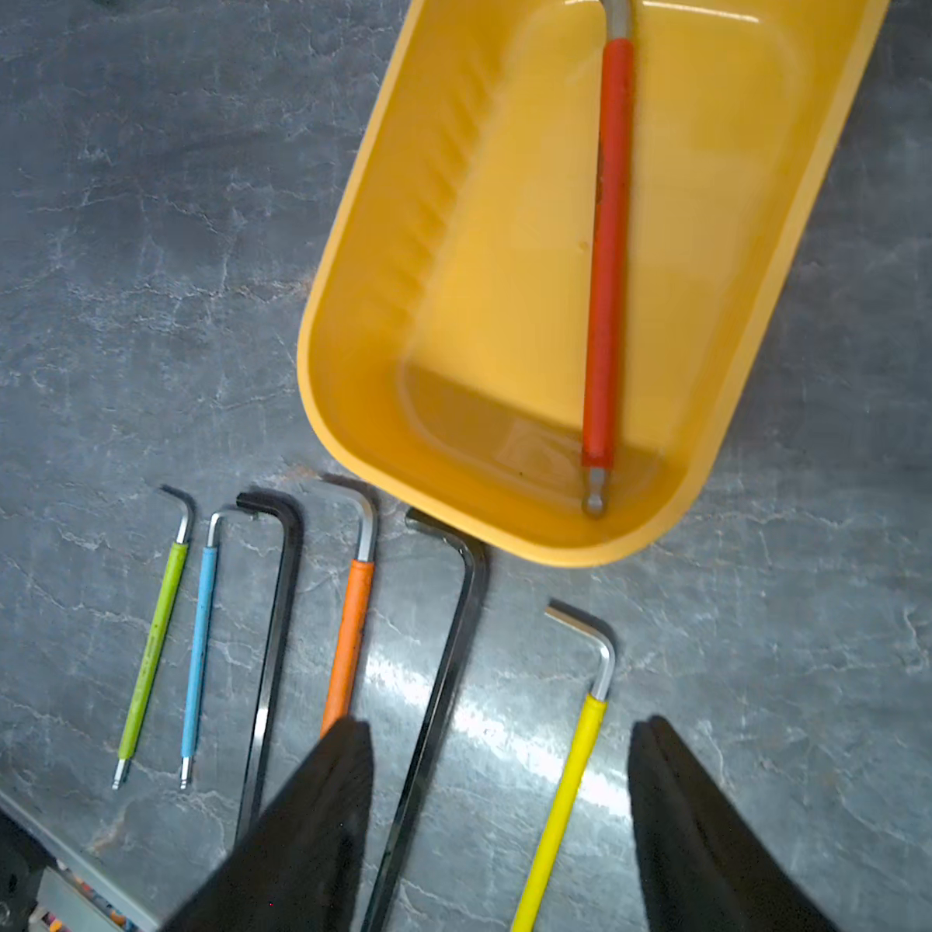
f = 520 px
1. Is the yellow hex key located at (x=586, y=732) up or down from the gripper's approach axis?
down
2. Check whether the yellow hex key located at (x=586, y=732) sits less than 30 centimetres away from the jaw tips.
yes
